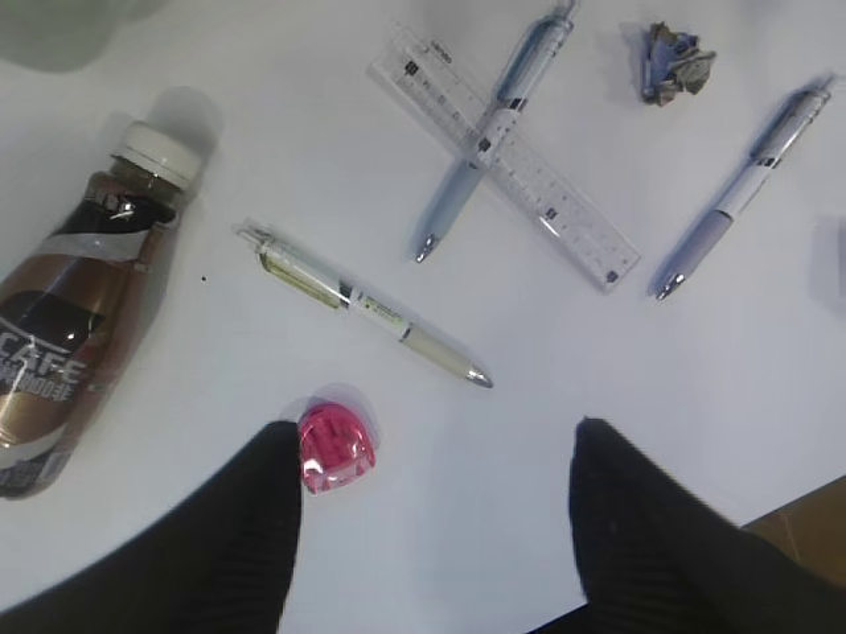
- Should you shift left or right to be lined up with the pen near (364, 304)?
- left
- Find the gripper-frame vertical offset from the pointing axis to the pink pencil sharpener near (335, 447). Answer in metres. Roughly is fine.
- down: 0.11 m
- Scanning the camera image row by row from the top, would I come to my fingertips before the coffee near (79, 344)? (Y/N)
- N
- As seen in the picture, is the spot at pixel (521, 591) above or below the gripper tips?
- below
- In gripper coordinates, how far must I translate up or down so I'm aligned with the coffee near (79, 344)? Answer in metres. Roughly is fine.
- down: 0.04 m
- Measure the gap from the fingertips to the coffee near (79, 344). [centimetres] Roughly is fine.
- around 20 cm
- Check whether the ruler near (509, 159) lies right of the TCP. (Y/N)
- Y
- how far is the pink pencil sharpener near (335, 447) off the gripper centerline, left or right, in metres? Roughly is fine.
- left: 0.05 m
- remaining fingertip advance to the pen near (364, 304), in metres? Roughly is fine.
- around 0.20 m
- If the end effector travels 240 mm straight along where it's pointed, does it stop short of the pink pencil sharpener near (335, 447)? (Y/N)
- N
